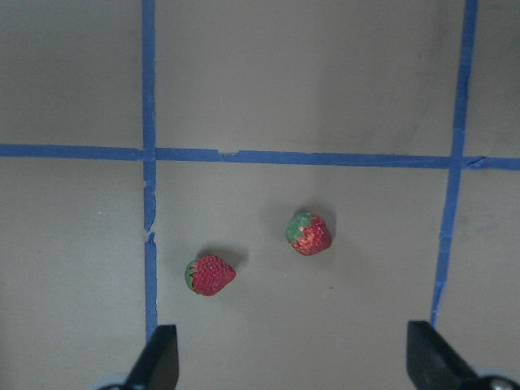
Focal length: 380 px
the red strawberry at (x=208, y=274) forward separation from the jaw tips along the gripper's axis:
0.123m
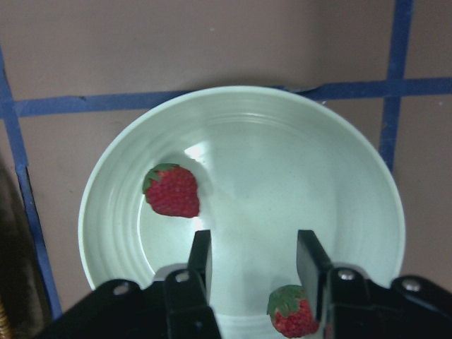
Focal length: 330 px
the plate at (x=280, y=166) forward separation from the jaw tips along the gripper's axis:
0.051m
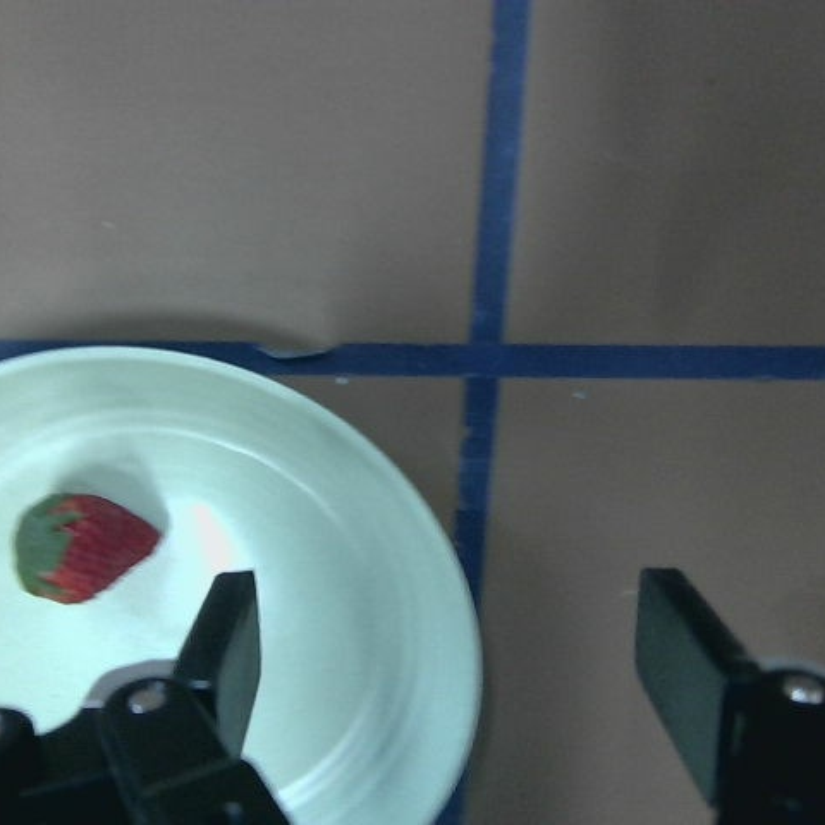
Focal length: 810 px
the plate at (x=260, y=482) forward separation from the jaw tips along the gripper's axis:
0.071m
